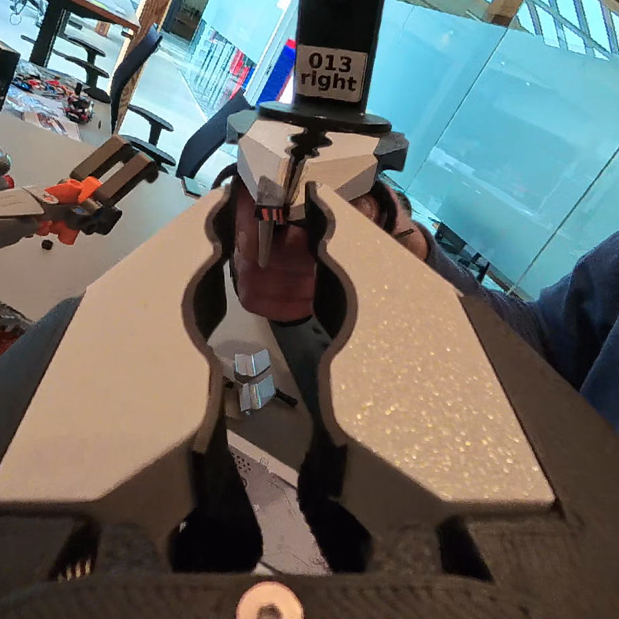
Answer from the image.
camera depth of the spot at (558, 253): 260 cm.
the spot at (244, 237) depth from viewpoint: 28 cm.
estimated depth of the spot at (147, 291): 9 cm.
